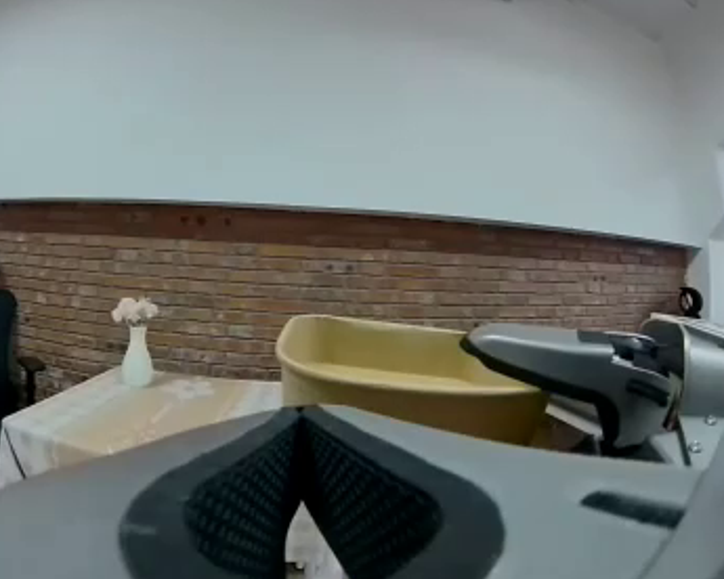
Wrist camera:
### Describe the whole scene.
A robot gripper with dark, textured finger pads fills the foreground, and another grey gripper reaches in from the right beside a yellow bin. Behind them is a cloth-covered table with a vase of pale flowers, and part of a dark chair shows at the left edge. The wall at the back is brick below and plain and pale above.

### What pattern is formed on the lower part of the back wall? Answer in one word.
Brick

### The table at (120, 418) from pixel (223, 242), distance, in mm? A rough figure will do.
830mm

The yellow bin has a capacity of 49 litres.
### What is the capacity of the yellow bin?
The yellow bin has a capacity of 49 litres.

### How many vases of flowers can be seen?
There is one vase of flowers.

